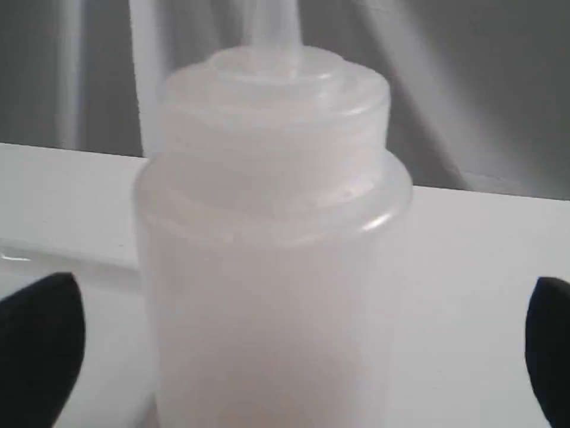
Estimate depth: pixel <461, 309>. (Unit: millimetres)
about 324 millimetres

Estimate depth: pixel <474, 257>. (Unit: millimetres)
about 377 millimetres

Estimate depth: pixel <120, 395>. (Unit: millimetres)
about 251 millimetres

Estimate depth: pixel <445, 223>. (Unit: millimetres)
about 419 millimetres

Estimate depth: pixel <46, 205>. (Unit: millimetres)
about 401 millimetres

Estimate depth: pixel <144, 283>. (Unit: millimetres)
about 317 millimetres

